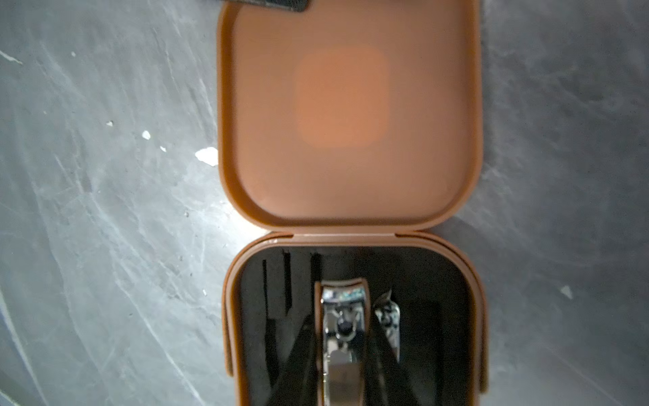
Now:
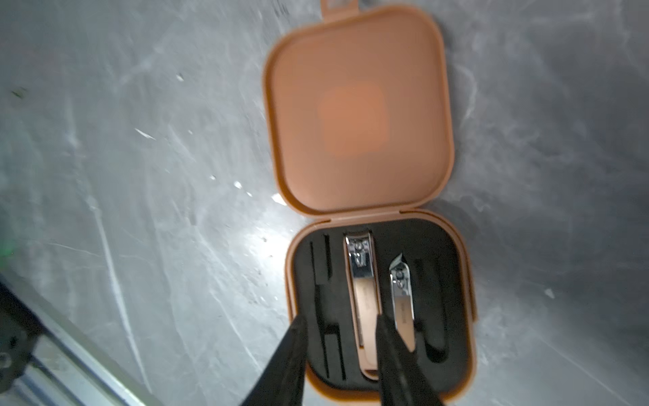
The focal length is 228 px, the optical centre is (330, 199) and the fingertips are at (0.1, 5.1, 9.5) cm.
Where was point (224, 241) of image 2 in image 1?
[132, 215]
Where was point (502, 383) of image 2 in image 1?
[496, 400]
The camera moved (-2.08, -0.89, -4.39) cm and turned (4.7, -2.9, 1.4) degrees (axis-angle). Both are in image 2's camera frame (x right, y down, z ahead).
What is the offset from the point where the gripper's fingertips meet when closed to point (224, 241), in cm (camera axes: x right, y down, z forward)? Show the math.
Match in image 1: (132, 215)
Lens distortion: small
With the camera's turn undone = (132, 215) rotated by (-4.7, 2.9, -1.4) degrees = (150, 237)
Disparity in x = 150 - 224 = -74 px
Pixels from centre = 150 - 330 = -180 px
Depth = (focal length * move right - pixels from centre * move ahead) / disparity = (228 * (-2.08) - (-180) * (-4.39)) / (-74) = (-474.24 - 790.2) / (-74) = -1264.44 / (-74) = 17.1 cm
Right of the camera = (x - centre x) * depth / focal length = (224 - 330) * 17.1 / 228 = -8.0 cm
Down from the camera = (y - centre y) * depth / focal length = (241 - 199) * 17.1 / 228 = 3.2 cm
From the fingertips = (right, down, depth) - fingertips = (-8.0, 3.2, 17.1) - (0.1, 5.1, 9.5) = (-8.1, -1.9, 7.6) cm
Would closing now pinch that exact spot? no
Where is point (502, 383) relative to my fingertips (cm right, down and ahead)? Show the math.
Match in image 1: (496, 400)
Lens distortion: small
With the camera's turn undone = (496, 400) rotated by (-4.7, 2.9, -1.4) degrees = (535, 441)
Disparity in y = 441 - 383 = 58 px
Pixels from centre = 441 - 199 = 242 px
Depth = (focal length * move down - pixels from centre * move ahead) / disparity = (228 * (-0.89) - 242 * (-4.39)) / 58 = (-202.92 - (-1062.38)) / 58 = 859.46 / 58 = 14.8 cm
Right of the camera ≈ 11.2 cm
Down from the camera ≈ 11.2 cm
From the fingertips = (right, down, depth) - fingertips = (11.2, 11.2, 14.8) - (0.1, 5.1, 9.5) = (11.1, 6.1, 5.3) cm
Would closing now pinch that exact spot? no
